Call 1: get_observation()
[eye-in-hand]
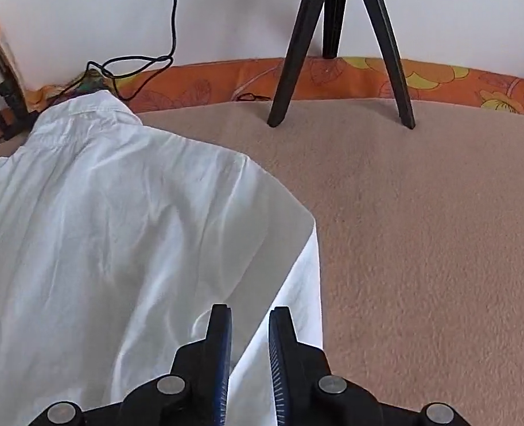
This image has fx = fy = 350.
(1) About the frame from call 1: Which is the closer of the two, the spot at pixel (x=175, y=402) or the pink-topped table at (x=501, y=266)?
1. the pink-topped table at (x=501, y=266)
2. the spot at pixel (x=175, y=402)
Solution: 2
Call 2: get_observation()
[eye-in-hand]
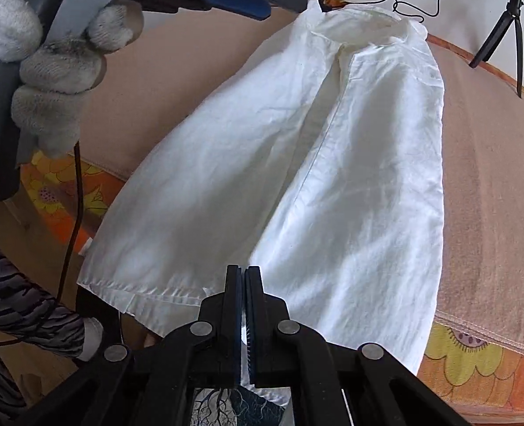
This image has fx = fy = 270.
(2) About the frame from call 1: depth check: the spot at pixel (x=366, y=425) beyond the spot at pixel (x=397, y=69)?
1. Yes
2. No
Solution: 2
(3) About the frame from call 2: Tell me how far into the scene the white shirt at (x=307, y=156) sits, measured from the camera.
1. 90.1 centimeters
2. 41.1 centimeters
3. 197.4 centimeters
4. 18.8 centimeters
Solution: 4
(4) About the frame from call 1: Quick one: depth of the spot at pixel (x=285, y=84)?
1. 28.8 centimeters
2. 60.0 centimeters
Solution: 1
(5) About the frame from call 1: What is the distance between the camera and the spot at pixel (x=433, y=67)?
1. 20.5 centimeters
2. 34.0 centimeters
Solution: 2
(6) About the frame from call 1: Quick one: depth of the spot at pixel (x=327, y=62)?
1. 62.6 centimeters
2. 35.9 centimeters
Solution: 2
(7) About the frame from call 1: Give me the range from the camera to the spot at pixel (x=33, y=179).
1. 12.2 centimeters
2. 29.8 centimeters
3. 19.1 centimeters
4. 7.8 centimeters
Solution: 2
